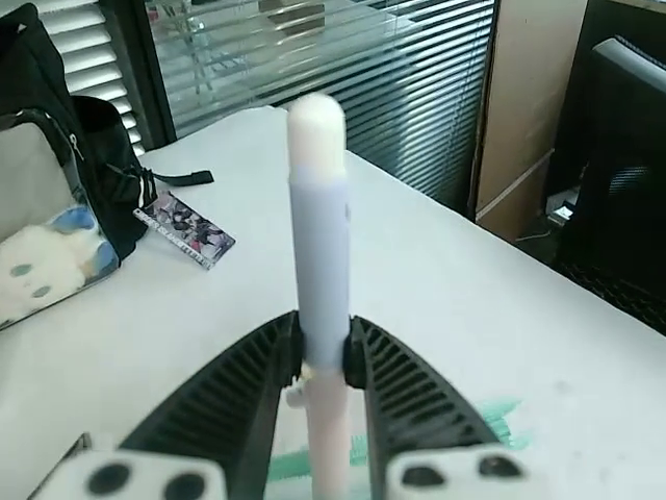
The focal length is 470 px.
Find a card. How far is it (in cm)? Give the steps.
Location: (187, 223)
Endpoints: (153, 203), (222, 256)
Size in the image = √((222 - 153)² + (256 - 203)²) = 87 px
Physical size ≈ 9.4 cm
Depth = focal length × physical size / size in the image = 470 × 9.4 / 87 = 50.8 cm
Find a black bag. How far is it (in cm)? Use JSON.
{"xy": [73, 156], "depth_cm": 41.9}
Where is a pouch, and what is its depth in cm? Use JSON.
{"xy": [504, 426], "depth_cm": 38.2}
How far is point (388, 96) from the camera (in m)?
0.966
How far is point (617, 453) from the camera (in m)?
0.368
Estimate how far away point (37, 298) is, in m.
0.440
